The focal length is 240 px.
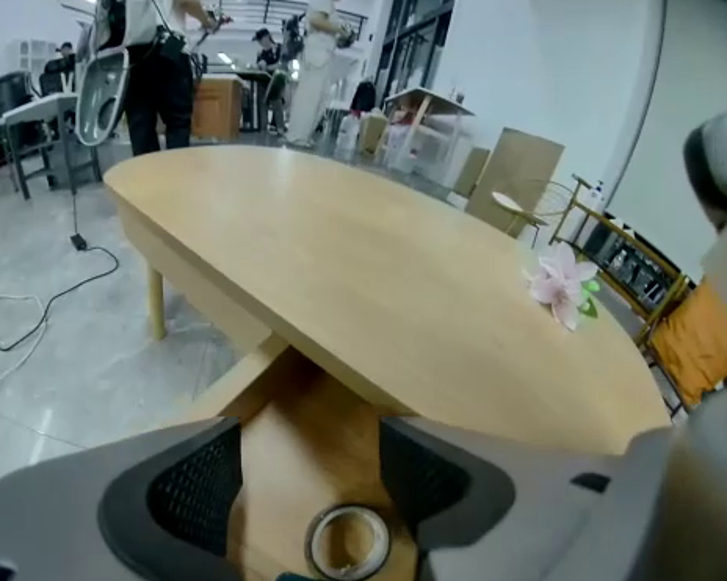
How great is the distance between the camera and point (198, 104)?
3.255ft

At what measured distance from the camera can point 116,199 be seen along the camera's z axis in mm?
179

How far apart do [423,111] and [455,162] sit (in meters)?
0.57

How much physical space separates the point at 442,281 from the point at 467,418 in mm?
121

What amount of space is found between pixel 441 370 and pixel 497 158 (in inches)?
92.42

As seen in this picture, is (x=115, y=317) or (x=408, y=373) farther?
(x=115, y=317)

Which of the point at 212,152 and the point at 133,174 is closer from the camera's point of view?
the point at 133,174

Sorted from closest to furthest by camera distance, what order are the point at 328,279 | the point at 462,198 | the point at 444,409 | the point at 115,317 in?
1. the point at 444,409
2. the point at 328,279
3. the point at 115,317
4. the point at 462,198

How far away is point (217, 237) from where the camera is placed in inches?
6.16

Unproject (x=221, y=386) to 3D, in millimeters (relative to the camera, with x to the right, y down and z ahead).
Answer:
(-78, 54, 111)

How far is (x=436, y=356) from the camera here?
0.447 feet

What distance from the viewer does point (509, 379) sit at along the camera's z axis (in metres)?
0.14

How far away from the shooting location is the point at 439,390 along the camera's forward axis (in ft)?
0.39

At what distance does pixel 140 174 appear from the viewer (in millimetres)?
228

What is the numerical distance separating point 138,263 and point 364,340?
1.04 meters

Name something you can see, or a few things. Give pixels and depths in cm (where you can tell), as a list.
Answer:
- oval wooden table [408,279]: 19.0 cm
- open drawer [284,426]

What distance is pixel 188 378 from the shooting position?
0.48 m

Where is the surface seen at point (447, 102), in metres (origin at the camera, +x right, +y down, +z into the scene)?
(0.786, -1.610, 1.790)
